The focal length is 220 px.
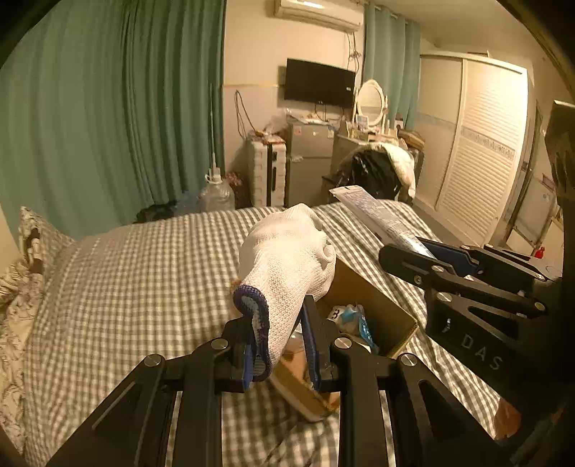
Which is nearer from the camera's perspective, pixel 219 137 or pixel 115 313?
pixel 115 313

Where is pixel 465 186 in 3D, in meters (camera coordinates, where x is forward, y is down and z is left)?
(1.686, -0.622, -2.004)

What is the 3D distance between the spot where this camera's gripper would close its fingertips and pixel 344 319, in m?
0.244

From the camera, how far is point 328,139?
1802 millimetres

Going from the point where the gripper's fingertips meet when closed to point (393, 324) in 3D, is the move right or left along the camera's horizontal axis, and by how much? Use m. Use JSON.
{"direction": "right", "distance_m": 0.181}

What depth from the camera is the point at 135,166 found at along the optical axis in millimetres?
1803

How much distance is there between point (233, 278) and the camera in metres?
0.447

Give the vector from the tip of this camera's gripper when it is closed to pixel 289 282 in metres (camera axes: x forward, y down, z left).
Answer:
(-0.028, -0.017, -0.005)

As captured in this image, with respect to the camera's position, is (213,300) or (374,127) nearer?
(213,300)

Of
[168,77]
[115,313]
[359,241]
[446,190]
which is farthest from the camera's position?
[446,190]

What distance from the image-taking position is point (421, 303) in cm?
41.8

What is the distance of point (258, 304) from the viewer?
0.087 m

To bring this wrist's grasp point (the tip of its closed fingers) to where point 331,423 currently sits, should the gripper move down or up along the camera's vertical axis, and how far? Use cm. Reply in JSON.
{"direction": "down", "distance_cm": 23.0}

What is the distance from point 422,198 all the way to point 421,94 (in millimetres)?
1423

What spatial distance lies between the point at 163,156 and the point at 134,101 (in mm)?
712

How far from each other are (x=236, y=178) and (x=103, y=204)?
47.22 inches

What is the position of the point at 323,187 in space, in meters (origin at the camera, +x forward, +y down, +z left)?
(1.923, -0.512, -0.403)

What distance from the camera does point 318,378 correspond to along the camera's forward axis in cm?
6.6

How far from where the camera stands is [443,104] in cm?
166.7

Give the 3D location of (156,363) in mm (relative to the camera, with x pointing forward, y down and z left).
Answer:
(63, 44, 45)

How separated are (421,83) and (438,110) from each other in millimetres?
493

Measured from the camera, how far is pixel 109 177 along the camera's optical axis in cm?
132.7

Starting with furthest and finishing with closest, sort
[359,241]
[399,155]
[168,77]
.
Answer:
[168,77] → [399,155] → [359,241]

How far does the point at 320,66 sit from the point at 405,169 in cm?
153.3

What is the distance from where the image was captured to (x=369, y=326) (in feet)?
1.097

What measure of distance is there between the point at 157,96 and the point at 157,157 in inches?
26.08

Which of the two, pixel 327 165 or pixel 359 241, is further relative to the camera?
pixel 327 165
